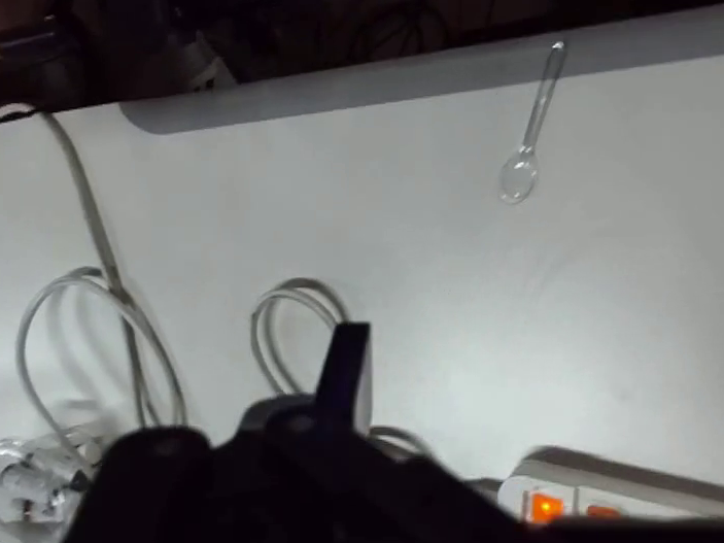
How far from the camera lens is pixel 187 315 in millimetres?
703

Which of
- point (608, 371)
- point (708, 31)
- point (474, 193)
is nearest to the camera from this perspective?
point (708, 31)

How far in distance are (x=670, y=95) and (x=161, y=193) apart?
1.454 ft

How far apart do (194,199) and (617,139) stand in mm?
369

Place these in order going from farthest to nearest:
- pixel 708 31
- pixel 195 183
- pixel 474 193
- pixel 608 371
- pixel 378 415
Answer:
pixel 195 183 > pixel 378 415 > pixel 474 193 > pixel 608 371 > pixel 708 31

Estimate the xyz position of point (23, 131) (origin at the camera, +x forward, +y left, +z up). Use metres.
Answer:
(0.769, 0.326, 0.136)

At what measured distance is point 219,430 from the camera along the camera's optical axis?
2.309ft

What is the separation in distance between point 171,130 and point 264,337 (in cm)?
20.2

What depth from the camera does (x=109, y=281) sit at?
29.00 inches

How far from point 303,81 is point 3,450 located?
0.466m

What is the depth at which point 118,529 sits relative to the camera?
0.309ft

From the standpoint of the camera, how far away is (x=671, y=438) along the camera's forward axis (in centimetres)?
51.4

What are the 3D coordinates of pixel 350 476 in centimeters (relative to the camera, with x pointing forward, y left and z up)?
(9.9, 0.1, -2.7)

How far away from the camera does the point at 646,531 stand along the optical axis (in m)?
0.093

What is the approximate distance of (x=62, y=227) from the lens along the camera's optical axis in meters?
0.761

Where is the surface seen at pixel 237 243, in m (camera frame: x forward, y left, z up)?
(0.670, 0.107, 0.024)

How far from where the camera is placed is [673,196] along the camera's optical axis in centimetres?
50.0

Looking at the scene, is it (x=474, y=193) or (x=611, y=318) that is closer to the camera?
(x=611, y=318)

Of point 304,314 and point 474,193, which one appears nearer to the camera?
point 474,193

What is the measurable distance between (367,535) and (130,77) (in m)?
0.697

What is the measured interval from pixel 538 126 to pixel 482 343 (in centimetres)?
16.8

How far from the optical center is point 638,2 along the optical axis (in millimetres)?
1131

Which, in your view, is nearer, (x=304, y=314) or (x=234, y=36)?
(x=304, y=314)
